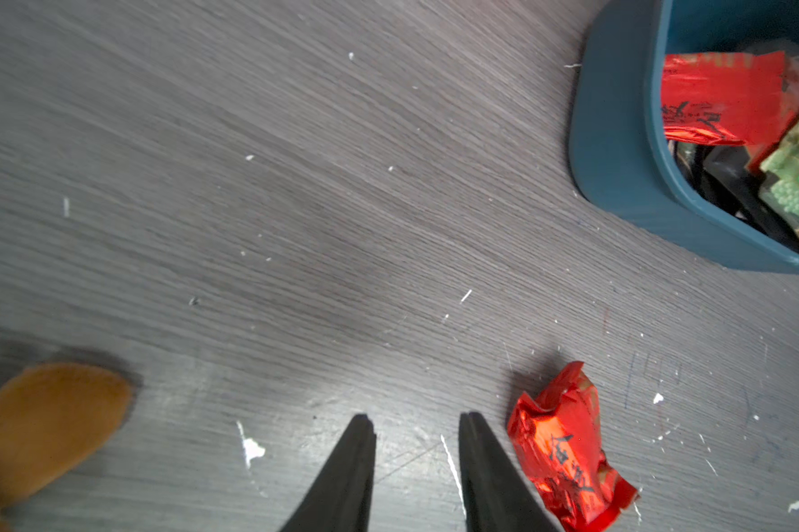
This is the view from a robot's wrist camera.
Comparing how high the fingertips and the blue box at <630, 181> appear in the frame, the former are lower.
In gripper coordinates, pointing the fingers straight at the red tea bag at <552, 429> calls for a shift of 0.078 metres to the right and 0.063 metres down.
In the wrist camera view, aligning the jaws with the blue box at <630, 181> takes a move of 0.123 metres to the right and 0.050 metres up.
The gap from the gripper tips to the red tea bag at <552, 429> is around 0.111 metres.
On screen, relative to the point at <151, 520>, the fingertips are higher.
